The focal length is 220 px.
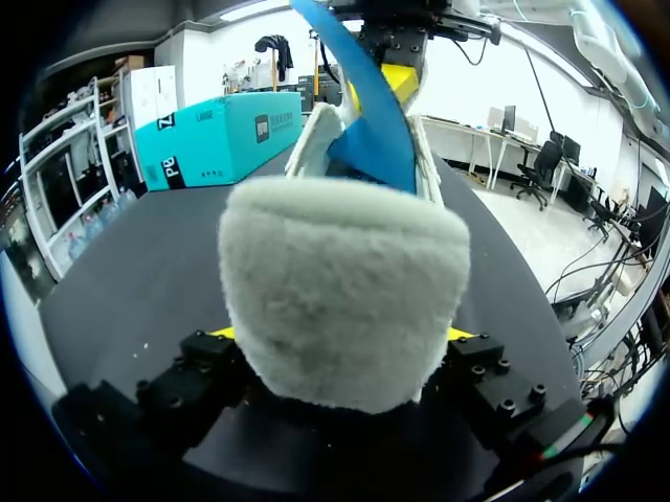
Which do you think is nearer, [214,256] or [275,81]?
[214,256]

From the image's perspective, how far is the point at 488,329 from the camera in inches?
5.00

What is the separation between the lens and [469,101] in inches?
86.56

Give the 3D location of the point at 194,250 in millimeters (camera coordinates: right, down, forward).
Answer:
(-158, 5, 201)

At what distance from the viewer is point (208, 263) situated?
18.6cm

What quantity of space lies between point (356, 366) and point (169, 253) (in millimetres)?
246

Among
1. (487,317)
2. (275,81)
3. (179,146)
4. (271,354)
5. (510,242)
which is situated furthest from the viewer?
(275,81)

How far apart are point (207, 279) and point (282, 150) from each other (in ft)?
1.421

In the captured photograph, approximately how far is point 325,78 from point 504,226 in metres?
2.498

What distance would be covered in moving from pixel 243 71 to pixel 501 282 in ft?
12.505

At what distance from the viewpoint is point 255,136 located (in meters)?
0.370

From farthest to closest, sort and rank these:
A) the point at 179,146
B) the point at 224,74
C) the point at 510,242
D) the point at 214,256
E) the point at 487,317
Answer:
the point at 224,74
the point at 179,146
the point at 510,242
the point at 214,256
the point at 487,317

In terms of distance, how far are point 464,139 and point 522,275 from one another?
3.447m

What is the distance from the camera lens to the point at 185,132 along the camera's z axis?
27.8cm

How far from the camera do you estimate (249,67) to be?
228.6 cm

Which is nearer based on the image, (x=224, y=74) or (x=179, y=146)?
(x=179, y=146)

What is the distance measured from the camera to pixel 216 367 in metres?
0.058

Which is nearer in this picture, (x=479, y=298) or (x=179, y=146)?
(x=479, y=298)

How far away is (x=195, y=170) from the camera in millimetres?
327

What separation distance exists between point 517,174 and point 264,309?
158.25 inches

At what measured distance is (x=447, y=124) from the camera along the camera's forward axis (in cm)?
205.7

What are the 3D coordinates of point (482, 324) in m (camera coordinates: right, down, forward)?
(0.105, 0.059, 0.131)

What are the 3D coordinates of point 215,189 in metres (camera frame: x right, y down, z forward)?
(-0.217, -0.097, 0.331)
